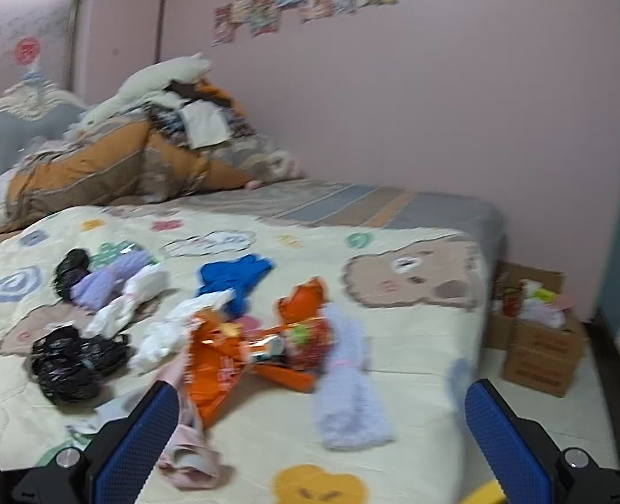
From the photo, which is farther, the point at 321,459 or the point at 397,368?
the point at 397,368

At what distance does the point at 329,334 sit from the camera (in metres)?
0.285

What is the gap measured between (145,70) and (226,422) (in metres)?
1.883

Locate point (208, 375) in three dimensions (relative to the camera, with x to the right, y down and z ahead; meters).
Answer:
(-0.078, 0.092, 0.251)

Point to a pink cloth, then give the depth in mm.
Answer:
(189, 461), 179 mm

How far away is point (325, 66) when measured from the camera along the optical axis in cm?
172.7

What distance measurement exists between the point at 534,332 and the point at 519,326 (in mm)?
64

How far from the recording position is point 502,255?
1542 millimetres

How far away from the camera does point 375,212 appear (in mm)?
1192

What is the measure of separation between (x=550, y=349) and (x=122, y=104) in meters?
2.126

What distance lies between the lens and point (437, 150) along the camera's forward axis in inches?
62.10

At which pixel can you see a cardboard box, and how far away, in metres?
(542, 345), 1.023 metres

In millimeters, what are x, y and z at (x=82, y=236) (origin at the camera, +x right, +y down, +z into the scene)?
(-482, -43, 642)

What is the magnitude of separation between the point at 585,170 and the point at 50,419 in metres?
1.848

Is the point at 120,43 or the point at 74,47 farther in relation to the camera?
the point at 120,43

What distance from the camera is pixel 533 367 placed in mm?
1048

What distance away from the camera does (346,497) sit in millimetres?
181

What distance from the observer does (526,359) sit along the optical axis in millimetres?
1067

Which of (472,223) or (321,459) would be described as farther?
(472,223)
